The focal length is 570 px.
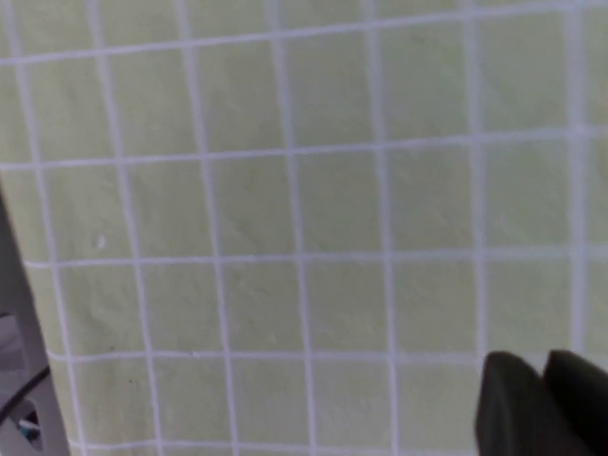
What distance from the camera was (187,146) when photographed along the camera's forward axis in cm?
27.2

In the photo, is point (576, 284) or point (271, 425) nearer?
point (576, 284)

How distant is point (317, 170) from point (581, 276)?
13.0 cm

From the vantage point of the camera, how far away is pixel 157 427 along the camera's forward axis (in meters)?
0.31

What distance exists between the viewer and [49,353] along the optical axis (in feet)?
1.01

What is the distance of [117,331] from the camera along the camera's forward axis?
297 mm

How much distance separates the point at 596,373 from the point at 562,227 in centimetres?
17.4

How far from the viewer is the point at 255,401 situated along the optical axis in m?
0.30

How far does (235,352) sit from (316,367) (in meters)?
0.04

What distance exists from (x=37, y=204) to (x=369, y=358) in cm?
18.0

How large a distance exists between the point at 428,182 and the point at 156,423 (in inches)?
7.38

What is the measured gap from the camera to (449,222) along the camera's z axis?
0.27m

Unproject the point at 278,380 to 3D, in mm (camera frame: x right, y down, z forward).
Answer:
(-12, 71, 292)

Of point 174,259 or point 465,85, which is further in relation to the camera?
point 174,259

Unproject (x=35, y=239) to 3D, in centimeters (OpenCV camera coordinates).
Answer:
(-13.3, 0.0, 29.0)

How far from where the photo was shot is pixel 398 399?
288 millimetres

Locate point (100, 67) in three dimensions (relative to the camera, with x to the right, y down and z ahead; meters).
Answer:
(-0.093, -0.079, 0.267)

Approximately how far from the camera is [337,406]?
0.958 ft

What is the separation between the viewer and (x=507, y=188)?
0.26 m

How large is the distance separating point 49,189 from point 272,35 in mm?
131
